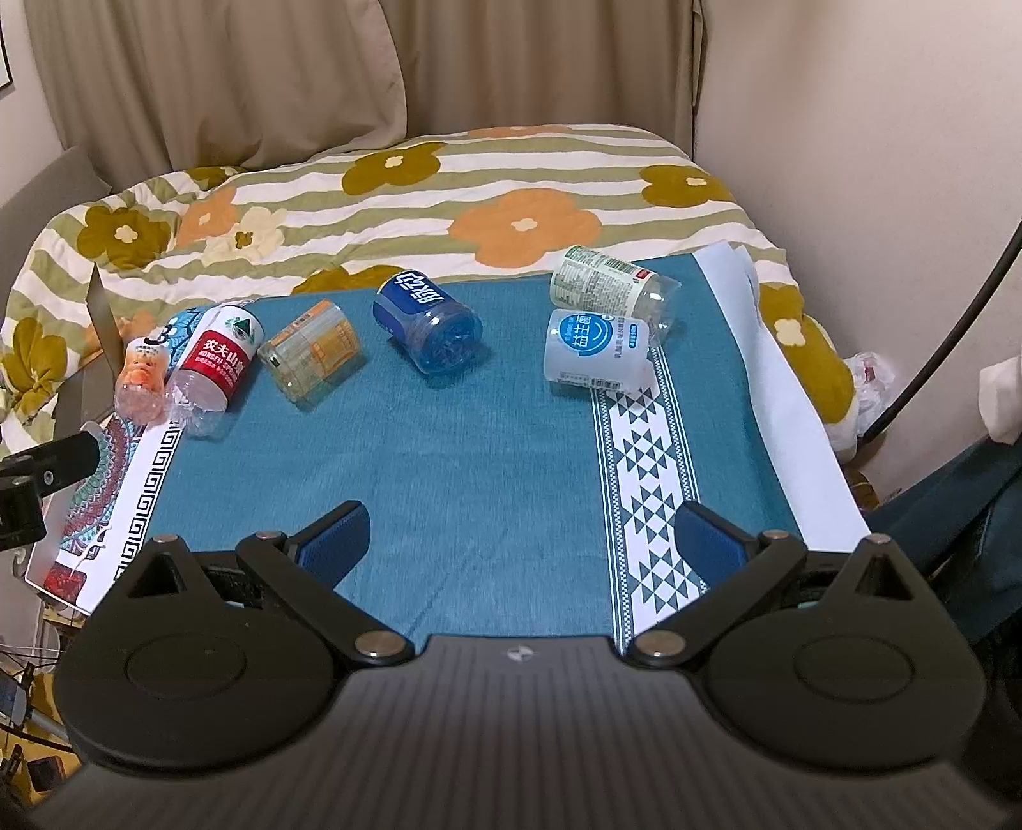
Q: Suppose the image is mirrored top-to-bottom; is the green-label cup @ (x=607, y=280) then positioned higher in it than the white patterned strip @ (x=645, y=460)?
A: No.
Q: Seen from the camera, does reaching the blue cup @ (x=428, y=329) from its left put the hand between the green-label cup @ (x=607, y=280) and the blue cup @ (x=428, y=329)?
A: No.
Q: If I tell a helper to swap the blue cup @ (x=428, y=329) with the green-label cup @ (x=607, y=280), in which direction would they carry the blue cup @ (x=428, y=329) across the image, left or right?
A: Right.
